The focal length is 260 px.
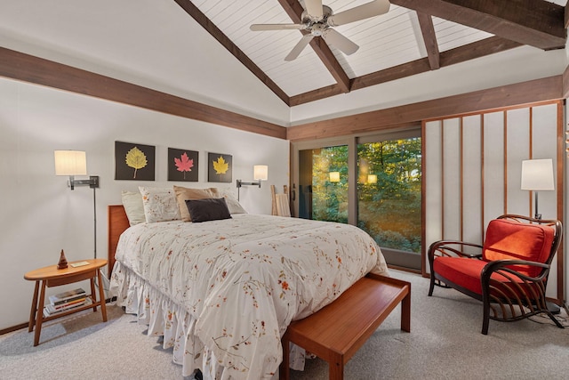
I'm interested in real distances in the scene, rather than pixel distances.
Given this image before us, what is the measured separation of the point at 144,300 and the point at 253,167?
8.84ft

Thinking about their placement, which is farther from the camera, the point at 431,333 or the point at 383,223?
the point at 383,223

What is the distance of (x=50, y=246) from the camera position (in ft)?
8.09

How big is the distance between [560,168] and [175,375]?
4.03 m

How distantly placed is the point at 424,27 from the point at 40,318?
15.2 feet

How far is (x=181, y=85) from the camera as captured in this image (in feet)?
11.5

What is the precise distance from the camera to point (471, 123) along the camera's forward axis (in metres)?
3.21

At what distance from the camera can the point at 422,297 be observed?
2875mm

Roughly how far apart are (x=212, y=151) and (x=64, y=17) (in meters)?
2.05

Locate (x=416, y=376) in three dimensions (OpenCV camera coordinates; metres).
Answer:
(0.86, 1.21, 1.67)

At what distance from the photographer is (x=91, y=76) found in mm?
2709

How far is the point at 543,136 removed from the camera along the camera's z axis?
9.12 feet

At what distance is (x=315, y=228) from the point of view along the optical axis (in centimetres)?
234

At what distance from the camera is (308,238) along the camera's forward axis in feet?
6.35

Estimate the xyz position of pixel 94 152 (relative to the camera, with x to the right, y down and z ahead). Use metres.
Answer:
(-2.02, -0.40, 2.72)

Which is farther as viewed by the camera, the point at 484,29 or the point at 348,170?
the point at 348,170

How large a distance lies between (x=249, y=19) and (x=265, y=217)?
2644 millimetres

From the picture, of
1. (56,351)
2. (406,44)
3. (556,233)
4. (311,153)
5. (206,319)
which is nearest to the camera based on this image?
(206,319)

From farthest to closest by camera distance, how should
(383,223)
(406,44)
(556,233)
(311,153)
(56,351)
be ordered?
(311,153) → (383,223) → (406,44) → (556,233) → (56,351)

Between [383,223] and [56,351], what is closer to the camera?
[56,351]

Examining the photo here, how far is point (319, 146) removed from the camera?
15.9ft

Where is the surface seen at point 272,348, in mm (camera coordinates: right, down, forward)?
(-61, 799, 1295)

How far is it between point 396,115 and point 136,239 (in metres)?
3.69
